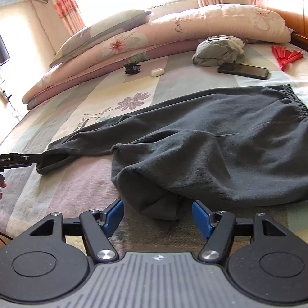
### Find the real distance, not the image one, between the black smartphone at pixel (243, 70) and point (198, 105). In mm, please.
243 millimeters

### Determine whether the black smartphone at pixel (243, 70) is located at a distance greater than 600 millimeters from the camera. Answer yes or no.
no

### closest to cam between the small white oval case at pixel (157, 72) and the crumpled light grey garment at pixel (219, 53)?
the crumpled light grey garment

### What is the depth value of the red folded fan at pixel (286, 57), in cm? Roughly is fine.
44 centimeters

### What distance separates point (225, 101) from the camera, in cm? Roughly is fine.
34 centimeters

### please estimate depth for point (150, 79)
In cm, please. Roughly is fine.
61 centimeters

